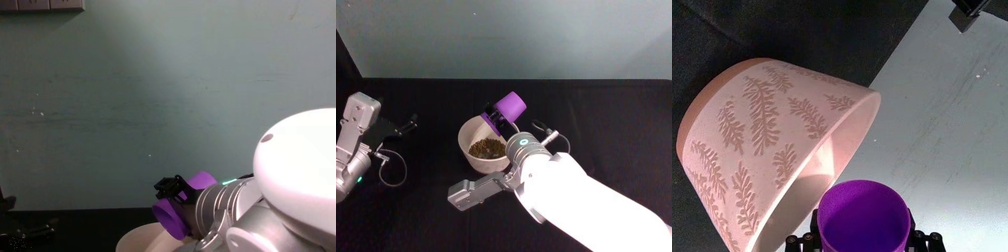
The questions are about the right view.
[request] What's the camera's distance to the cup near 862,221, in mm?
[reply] approximately 163 millimetres
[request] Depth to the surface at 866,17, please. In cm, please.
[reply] approximately 26.6 centimetres
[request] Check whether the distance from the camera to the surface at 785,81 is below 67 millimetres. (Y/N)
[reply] N
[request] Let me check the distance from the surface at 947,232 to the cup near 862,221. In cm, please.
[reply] approximately 63.0 centimetres
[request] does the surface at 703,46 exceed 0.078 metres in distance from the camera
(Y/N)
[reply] Y
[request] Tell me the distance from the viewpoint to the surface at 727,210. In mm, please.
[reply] approximately 113 millimetres
